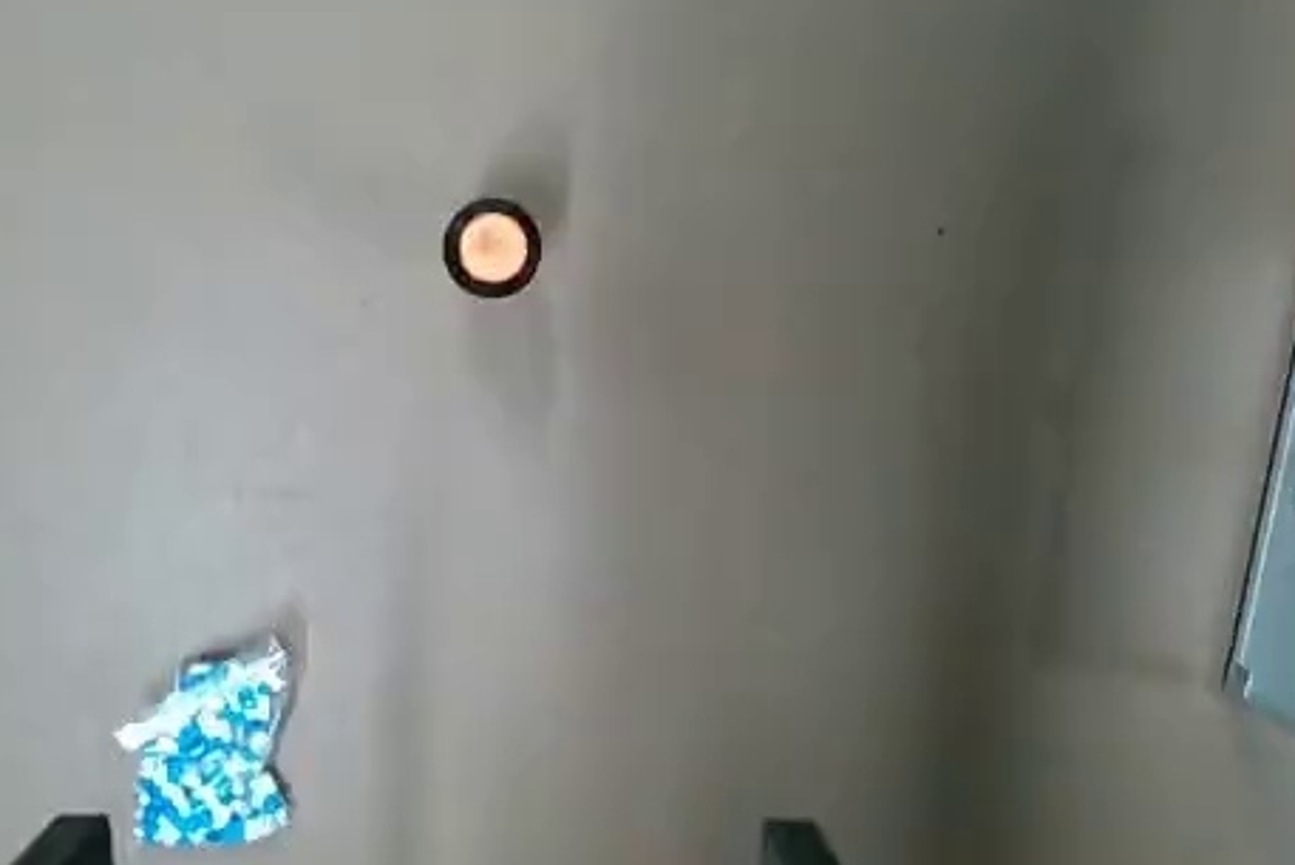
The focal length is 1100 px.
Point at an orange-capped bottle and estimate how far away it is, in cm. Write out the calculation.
Pixel: (491, 248)
Edges: (443, 248), (542, 248)
Size in the image = 542 − 443 = 99 px
True size ≈ 4.4 cm
Depth = focal length × true size ÷ size in the image = 1100 × 4.4 ÷ 99 = 48.9 cm
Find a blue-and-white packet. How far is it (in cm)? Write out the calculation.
Pixel: (208, 752)
Edges: (209, 650), (209, 846)
Size in the image = 846 − 650 = 196 px
True size ≈ 11.1 cm
Depth = focal length × true size ÷ size in the image = 1100 × 11.1 ÷ 196 = 62.3 cm
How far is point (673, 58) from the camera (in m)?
0.55
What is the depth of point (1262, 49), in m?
0.56
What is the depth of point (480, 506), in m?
0.59
